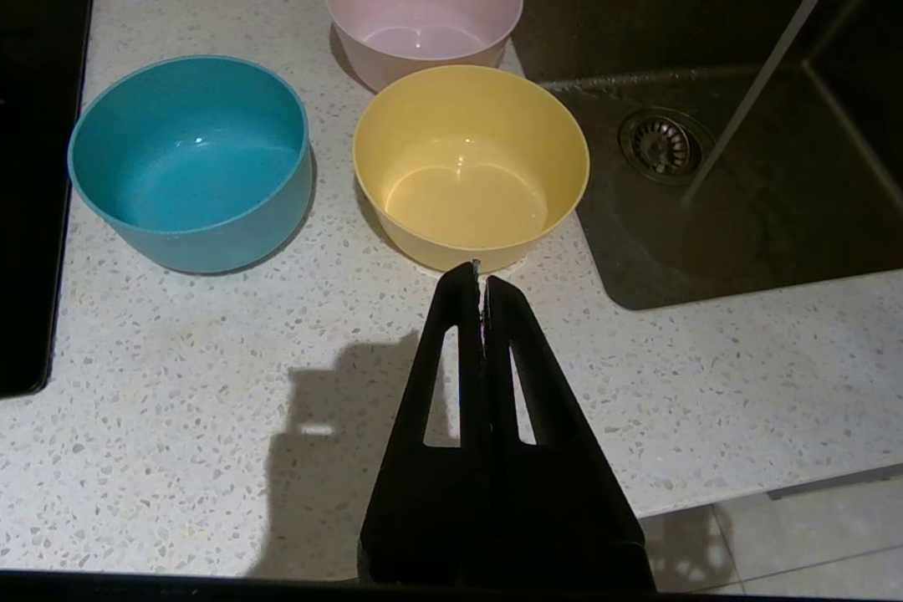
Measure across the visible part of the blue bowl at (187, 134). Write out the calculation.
Real size ~ 12.3 cm
Endpoints: (179, 58), (203, 275)
Size in the image = sqrt((203 - 179)**2 + (275 - 58)**2) = 218 px
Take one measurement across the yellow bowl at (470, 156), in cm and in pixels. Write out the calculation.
Real size ~ 11.9 cm
Endpoints: (385, 232), (545, 92)
Size in the image = sqrt((545 - 385)**2 + (232 - 92)**2) = 213 px
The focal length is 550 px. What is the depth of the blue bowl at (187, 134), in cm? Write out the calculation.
Depth = focal length * real size / size in the image = 550 * 12.3 / 218 = 31.0 cm
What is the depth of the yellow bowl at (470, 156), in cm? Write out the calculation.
Depth = focal length * real size / size in the image = 550 * 11.9 / 213 = 30.7 cm
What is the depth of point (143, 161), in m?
0.317
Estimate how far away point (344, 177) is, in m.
0.336
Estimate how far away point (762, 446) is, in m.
0.275
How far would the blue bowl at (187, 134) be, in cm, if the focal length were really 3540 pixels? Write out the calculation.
Depth = focal length * real size / size in the image = 3540 * 12.3 / 218 = 199.7 cm
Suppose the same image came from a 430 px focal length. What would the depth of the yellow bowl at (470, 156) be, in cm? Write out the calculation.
Depth = focal length * real size / size in the image = 430 * 11.9 / 213 = 24.0 cm
